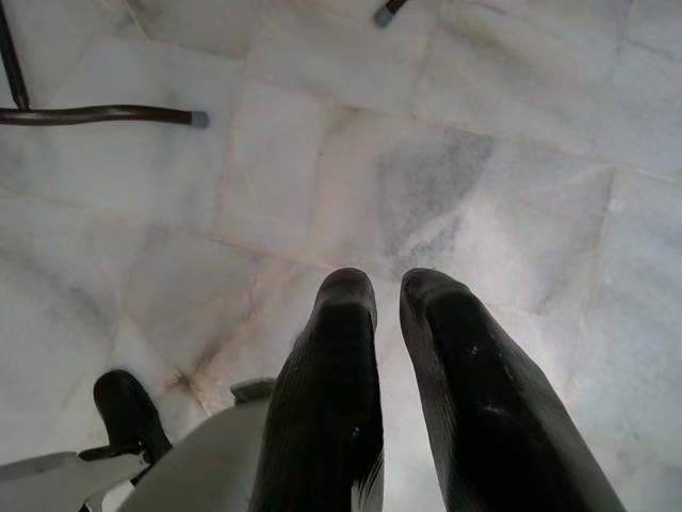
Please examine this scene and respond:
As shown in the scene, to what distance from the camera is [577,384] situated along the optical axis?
632 mm

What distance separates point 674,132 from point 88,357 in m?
0.969

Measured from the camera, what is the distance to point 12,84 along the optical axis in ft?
1.943

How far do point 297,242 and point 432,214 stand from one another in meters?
0.212

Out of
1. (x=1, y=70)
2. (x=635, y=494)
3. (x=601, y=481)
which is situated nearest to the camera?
(x=601, y=481)

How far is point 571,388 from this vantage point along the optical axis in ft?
2.074

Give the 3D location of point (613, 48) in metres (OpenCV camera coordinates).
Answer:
(0.431, -0.322, 0.677)

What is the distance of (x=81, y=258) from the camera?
68.9 cm

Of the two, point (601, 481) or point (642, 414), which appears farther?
point (642, 414)

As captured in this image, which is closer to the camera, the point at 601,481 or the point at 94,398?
the point at 601,481

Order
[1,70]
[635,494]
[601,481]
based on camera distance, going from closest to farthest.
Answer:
[601,481]
[635,494]
[1,70]

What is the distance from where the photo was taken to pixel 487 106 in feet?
2.228

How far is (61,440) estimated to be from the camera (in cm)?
66.1

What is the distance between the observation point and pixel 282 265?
668mm

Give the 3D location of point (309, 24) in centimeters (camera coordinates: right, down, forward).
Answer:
(-5.2, -37.8, 71.0)

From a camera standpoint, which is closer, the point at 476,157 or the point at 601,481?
the point at 601,481

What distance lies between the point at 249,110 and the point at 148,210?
23.0 centimetres

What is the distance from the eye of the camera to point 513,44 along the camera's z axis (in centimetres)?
68.7

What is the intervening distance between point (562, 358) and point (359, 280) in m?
0.651

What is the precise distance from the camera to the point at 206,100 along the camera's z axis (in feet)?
2.319

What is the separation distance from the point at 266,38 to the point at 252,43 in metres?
0.026

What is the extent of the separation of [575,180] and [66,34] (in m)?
0.893

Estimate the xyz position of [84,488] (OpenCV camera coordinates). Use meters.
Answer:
(-0.263, 0.241, 0.440)
